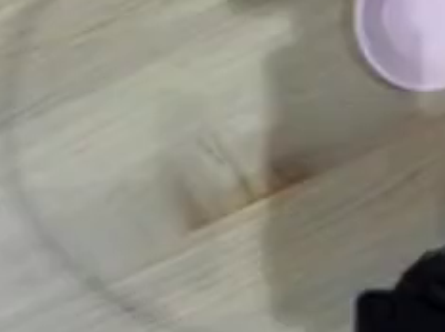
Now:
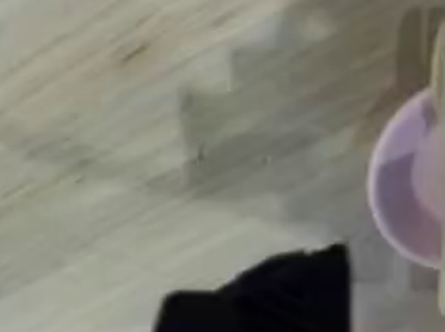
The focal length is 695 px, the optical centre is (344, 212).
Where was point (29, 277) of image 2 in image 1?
[118, 76]
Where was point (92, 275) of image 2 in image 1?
[161, 79]
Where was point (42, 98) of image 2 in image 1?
out of view
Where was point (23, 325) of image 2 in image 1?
[106, 117]
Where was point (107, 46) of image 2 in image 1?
out of view
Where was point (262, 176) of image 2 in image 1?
[285, 11]
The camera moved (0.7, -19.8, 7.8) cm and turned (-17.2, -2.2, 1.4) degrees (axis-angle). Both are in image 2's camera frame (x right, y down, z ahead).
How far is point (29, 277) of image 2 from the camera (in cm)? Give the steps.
In image 1: (118, 76)
Lens distortion: small
With the camera's turn undone = (118, 76) rotated by (17.2, 2.2, -1.4) degrees = (118, -152)
Parallax in y = -152 - 277 = -429 px
Pixels from centre = -152 - 212 = -364 px
Depth = (focal length * move down - pixels from centre * move ahead) / parallax = (695 * (-19.8) - (-364) * 7.8) / (-429) = (-13761 - (-2839.2)) / (-429) = -10921.8 / (-429) = 25.5 cm
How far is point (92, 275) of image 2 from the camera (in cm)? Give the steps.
In image 1: (161, 79)
Lens distortion: small
With the camera's turn undone = (161, 79) rotated by (17.2, 2.2, -1.4) degrees = (165, -150)
Parallax in y = -150 - 275 = -425 px
Pixels from centre = -150 - 212 = -362 px
Depth = (focal length * move down - pixels from centre * move ahead) / parallax = (695 * (-19.8) - (-362) * 7.8) / (-425) = (-13761 - (-2823.6)) / (-425) = -10937.4 / (-425) = 25.7 cm
